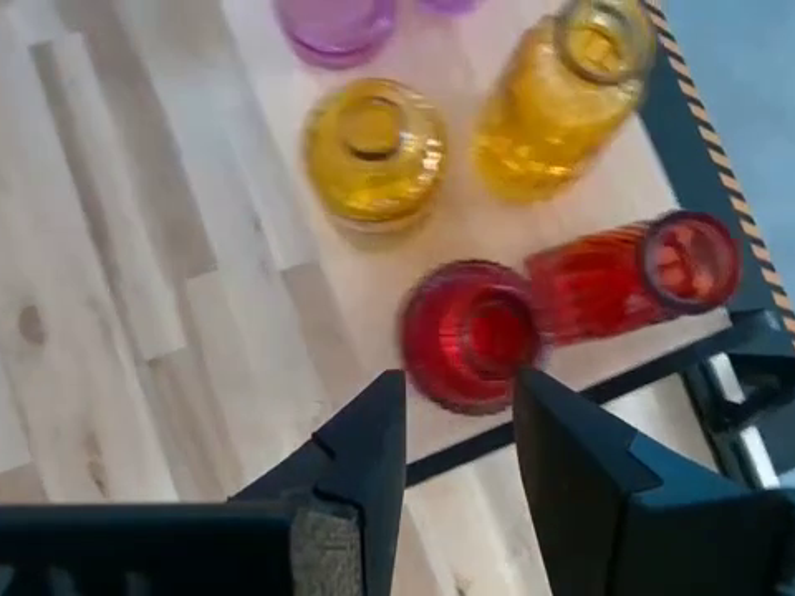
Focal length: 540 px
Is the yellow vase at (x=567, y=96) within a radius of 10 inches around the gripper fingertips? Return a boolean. true
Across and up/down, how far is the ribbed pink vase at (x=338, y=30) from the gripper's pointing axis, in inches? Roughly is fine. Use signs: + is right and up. [-2, 3]
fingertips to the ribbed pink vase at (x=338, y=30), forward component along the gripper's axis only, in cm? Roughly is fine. 20
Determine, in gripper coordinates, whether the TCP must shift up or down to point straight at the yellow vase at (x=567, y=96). up
